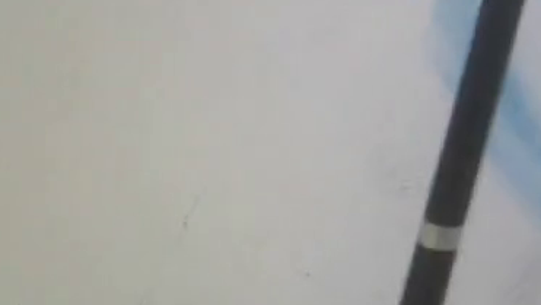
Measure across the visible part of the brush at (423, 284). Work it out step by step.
Physical size ≈ 1.1 cm
Edge pixels: (407, 280), (447, 290)
Size in pixels = √((447 − 407)² + (290 − 280)²) = 41 px
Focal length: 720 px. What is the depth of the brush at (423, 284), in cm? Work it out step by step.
Distance = focal length × physical size ÷ size in pixels = 720 × 1.1 ÷ 41 = 19.3 cm
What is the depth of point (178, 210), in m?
0.264
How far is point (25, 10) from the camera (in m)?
0.324
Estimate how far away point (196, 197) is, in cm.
25.8
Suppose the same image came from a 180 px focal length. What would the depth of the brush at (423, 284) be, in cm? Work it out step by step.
Distance = focal length × physical size ÷ size in pixels = 180 × 1.1 ÷ 41 = 4.8 cm
